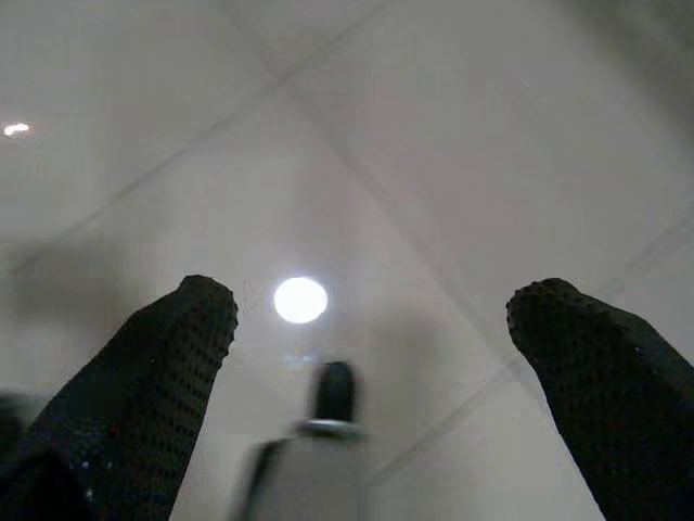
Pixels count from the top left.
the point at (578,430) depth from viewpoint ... 7.9 centimetres.
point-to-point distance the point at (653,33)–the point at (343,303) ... 82.9 centimetres.
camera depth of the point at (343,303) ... 63.0 centimetres.
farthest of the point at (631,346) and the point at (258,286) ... The point at (258,286).
